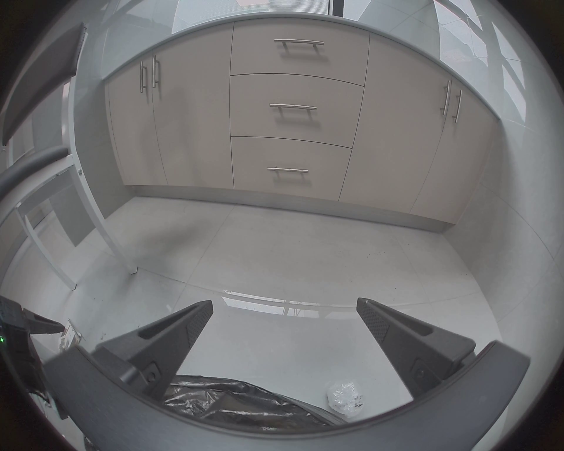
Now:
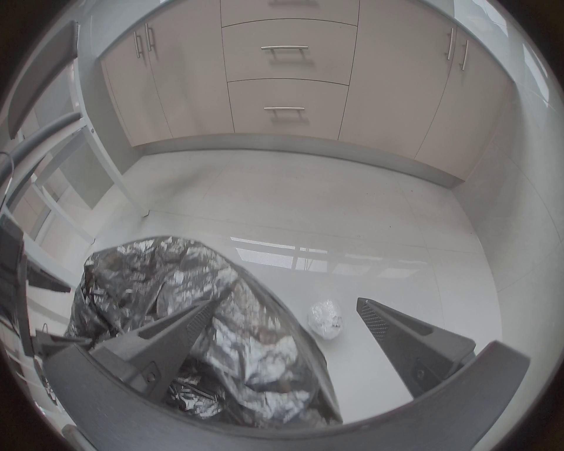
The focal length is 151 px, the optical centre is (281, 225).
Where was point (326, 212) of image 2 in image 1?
[333, 281]
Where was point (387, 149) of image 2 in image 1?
[385, 207]
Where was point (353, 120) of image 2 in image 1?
[354, 182]
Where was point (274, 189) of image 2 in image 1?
[277, 255]
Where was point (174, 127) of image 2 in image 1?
[170, 174]
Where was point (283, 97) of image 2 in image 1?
[287, 158]
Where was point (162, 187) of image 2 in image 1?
[153, 241]
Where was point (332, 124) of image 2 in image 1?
[333, 186]
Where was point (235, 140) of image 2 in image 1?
[233, 195]
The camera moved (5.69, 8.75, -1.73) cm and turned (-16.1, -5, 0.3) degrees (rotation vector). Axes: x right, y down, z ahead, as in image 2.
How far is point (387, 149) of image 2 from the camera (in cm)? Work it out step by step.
Same point in image 1: (385, 207)
Lens distortion: too large to triangulate
Estimated depth ≈ 53.8 cm
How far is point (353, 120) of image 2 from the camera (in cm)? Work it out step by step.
Same point in image 1: (354, 182)
Lens distortion: too large to triangulate
Estimated depth ≈ 48.5 cm
